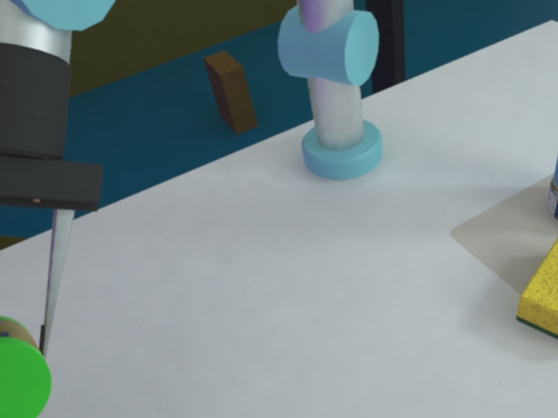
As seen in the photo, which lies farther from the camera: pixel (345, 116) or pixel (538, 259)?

pixel (345, 116)

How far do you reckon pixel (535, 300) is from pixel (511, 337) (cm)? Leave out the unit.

4.4

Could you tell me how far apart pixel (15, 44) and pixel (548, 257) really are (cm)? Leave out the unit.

49.4

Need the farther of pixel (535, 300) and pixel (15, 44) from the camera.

pixel (535, 300)

